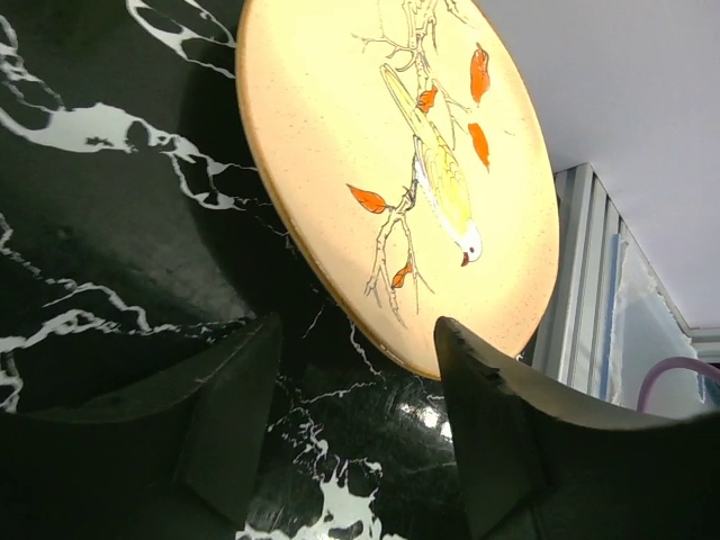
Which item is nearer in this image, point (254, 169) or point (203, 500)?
point (203, 500)

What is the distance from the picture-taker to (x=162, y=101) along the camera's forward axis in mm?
142

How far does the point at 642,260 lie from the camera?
1.405ft

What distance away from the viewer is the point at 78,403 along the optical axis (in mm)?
113

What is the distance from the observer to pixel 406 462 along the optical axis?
0.18 meters

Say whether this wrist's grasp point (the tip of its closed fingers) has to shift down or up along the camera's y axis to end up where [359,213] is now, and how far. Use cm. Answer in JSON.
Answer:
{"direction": "up", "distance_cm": 4.4}

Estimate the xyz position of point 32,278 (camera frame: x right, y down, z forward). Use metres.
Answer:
(-0.085, 0.001, 0.111)

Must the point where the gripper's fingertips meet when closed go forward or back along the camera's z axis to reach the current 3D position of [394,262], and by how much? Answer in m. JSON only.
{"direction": "forward", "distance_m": 0.036}

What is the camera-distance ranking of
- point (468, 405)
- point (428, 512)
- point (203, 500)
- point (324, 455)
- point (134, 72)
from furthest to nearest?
point (428, 512)
point (324, 455)
point (134, 72)
point (468, 405)
point (203, 500)

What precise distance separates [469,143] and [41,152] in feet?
0.64

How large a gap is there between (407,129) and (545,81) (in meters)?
0.20

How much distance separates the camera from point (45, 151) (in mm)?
118

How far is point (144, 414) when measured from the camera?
65mm

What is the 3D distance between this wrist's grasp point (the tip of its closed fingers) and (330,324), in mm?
24

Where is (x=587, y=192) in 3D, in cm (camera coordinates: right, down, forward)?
(19.4, -7.0, 37.4)

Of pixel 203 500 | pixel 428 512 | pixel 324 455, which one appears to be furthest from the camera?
pixel 428 512

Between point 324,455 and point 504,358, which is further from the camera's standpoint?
point 324,455

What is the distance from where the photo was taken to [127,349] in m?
0.12

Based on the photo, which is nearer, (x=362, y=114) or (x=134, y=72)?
(x=134, y=72)

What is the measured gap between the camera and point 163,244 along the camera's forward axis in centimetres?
13.5

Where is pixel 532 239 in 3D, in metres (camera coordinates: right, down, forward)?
(0.097, -0.020, 0.248)

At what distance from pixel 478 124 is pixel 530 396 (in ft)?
0.67

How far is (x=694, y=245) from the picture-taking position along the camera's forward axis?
425 mm

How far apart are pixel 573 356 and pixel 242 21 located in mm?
286

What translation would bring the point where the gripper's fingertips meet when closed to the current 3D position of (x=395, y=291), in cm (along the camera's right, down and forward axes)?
(1.6, -1.2, 3.1)

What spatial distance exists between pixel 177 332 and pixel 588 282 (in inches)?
12.35

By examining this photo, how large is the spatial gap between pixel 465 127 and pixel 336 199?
111 millimetres
